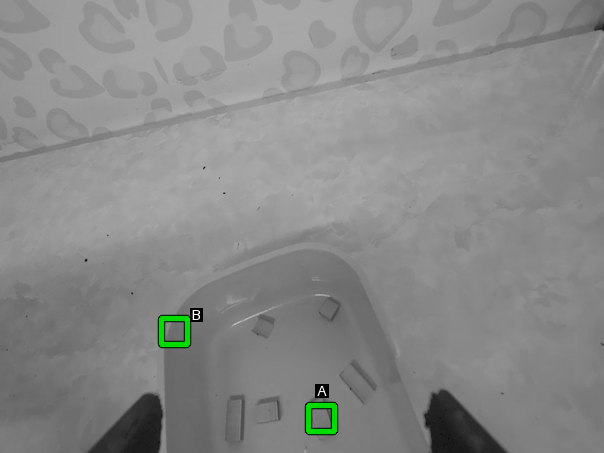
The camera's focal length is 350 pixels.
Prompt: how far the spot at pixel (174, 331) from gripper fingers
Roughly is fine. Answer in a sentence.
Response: The spot at pixel (174, 331) sits 8 inches from the gripper's fingertips.

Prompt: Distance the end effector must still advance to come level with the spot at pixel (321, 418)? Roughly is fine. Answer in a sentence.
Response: The axial distance from the jaws to the spot at pixel (321, 418) is 4 inches.

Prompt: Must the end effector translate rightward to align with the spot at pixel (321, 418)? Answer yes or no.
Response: Yes.

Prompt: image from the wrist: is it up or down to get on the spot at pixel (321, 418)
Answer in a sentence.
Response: Pointing the TCP at the spot at pixel (321, 418) means moving it in the image down.

